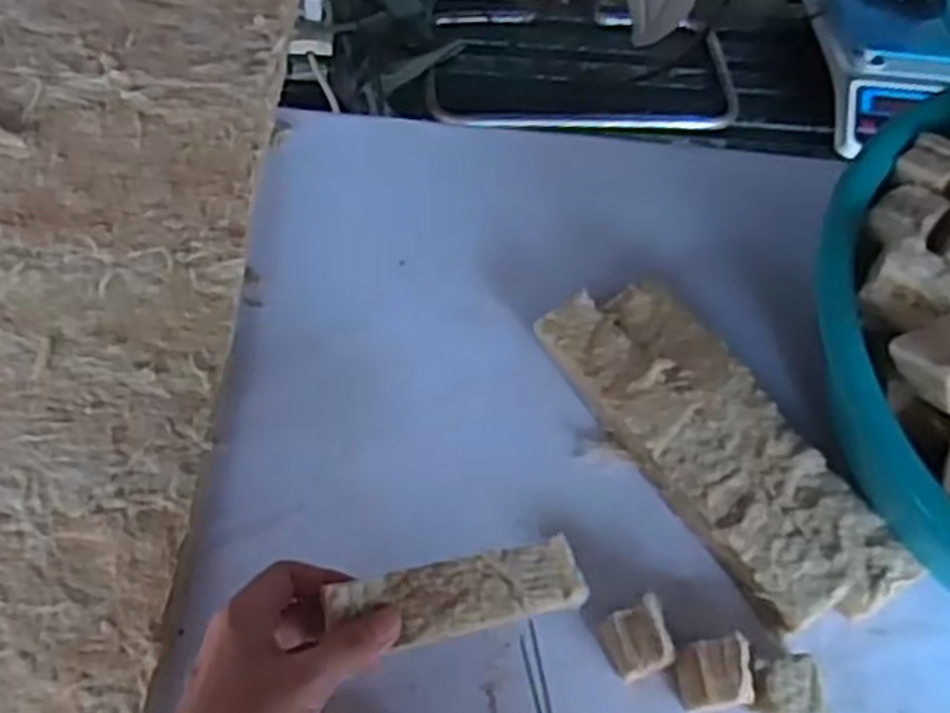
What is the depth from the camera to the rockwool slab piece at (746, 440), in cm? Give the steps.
Opposite edges: (579, 292), (861, 616)
Real size across the line of sight ~ 25.3 cm
Apparent size = sqrt((861 - 579)**2 + (616 - 292)**2) = 430 px
Focal length ~ 930 px
Distance from the camera = focal length * real size / apparent size = 930 * 25.3 / 430 = 54.7 cm
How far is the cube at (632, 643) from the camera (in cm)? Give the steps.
Opposite edges: (622, 608), (651, 676)
Real size across the line of sight ~ 3.9 cm
Apparent size = sqrt((651 - 622)**2 + (676 - 608)**2) = 74 px
Distance from the camera = focal length * real size / apparent size = 930 * 3.9 / 74 = 49.0 cm
